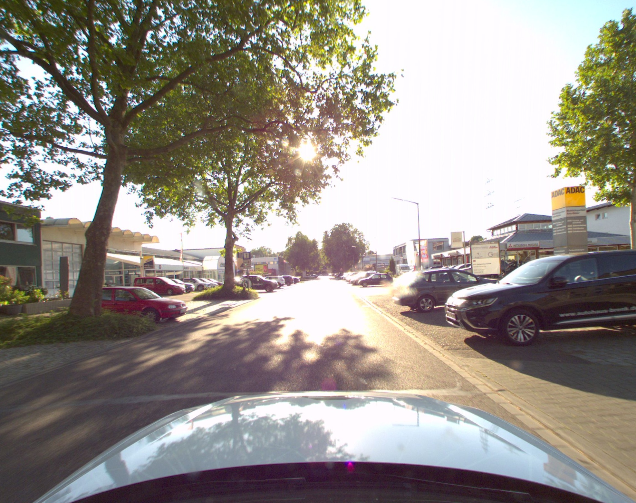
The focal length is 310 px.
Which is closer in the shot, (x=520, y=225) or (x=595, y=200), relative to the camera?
(x=595, y=200)

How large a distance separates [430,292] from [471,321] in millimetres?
5344

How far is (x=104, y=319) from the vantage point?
31.5ft

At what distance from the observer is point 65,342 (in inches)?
321

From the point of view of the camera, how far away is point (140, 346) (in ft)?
25.3

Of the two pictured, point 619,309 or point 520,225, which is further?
point 520,225

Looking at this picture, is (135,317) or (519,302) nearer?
(519,302)

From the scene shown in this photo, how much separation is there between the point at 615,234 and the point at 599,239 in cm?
586

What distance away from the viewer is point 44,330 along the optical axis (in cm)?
872

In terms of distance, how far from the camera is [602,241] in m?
31.3

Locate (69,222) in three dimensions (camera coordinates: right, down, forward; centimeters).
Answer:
(-1813, -202, 2317)

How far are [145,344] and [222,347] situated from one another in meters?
2.56

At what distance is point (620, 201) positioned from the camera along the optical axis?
1834 centimetres

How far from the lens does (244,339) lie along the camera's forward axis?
25.2 feet

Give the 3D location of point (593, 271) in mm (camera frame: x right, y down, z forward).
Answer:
(5380, 391, 6037)

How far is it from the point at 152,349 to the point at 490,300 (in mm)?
7480

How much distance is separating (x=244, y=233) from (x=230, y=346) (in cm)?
1867

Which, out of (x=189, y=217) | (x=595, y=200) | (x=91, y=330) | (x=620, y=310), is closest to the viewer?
(x=620, y=310)

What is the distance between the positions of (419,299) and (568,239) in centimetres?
1266

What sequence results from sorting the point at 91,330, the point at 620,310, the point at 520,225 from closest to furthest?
the point at 620,310
the point at 91,330
the point at 520,225

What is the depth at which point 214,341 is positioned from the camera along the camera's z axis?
7.63 meters

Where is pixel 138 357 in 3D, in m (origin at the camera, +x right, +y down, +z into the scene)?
(-3.79, 2.21, 6.49)

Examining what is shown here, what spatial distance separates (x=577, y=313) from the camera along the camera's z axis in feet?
18.8
